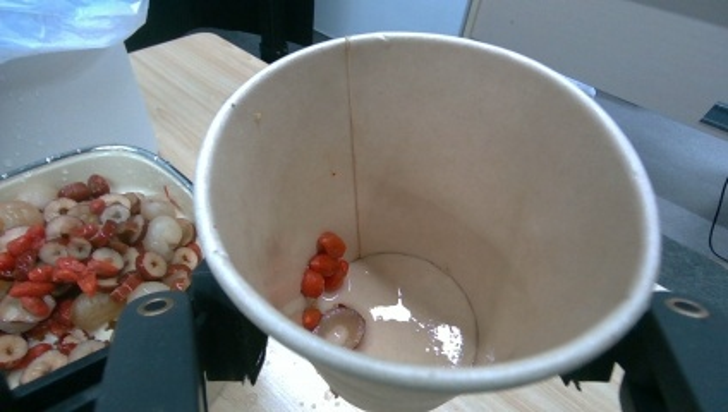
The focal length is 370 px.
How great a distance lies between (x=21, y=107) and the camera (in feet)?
0.783

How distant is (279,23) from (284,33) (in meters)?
0.080

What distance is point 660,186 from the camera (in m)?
1.421

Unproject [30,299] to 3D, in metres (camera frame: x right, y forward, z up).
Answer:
(-0.150, 0.167, -0.042)

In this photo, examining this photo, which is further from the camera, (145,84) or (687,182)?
(687,182)

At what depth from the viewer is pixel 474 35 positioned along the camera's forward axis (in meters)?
1.395

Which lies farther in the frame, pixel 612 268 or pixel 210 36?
pixel 210 36

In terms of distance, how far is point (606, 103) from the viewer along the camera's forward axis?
180.4 centimetres

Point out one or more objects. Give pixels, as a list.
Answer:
- cup (430,213)

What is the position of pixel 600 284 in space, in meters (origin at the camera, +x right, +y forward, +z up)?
(0.045, 0.070, -0.015)

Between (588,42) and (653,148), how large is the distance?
28.59 inches

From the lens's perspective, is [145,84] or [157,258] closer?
[157,258]

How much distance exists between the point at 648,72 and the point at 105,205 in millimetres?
1411

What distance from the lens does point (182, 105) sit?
486 mm

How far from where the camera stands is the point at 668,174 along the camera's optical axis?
4.853ft

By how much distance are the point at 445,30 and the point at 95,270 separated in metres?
1.528

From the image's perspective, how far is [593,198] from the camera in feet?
0.258

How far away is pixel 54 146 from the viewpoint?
267 mm
